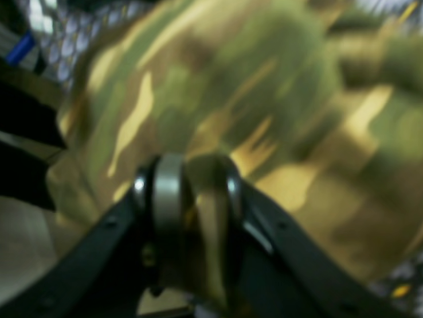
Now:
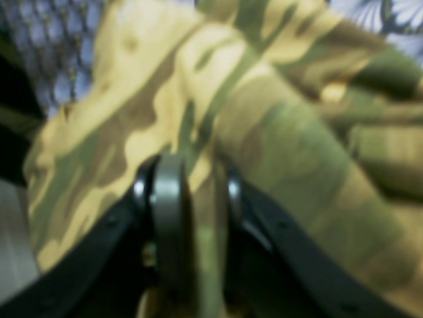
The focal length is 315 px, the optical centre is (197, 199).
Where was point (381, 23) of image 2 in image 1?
out of view
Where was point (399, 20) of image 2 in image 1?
out of view
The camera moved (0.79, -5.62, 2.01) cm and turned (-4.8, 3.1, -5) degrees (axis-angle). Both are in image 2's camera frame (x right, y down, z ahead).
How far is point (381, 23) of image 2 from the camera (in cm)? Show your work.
Match in image 1: out of view, so can't triangulate
Estimated depth ≈ 13.9 cm
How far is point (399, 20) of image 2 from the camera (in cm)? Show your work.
Match in image 1: out of view, so can't triangulate
Estimated depth ≈ 13.5 cm
